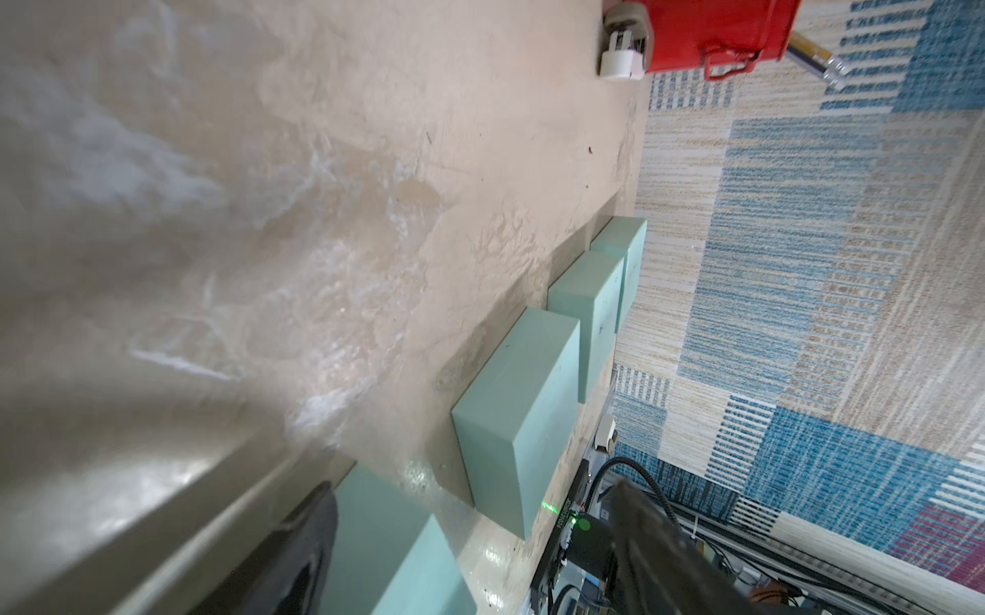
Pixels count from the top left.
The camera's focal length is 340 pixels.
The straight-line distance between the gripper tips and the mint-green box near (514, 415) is 3in.
